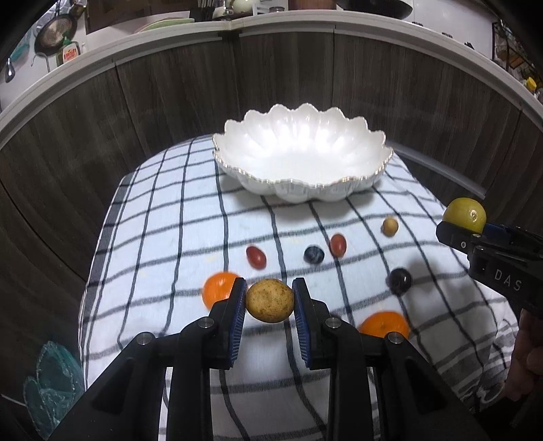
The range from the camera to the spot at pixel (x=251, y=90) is 65.3 cm.
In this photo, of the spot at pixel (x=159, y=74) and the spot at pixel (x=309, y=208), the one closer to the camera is the spot at pixel (x=309, y=208).
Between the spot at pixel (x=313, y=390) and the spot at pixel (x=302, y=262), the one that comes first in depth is the spot at pixel (x=313, y=390).
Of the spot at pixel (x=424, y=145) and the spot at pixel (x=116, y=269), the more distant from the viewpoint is the spot at pixel (x=424, y=145).
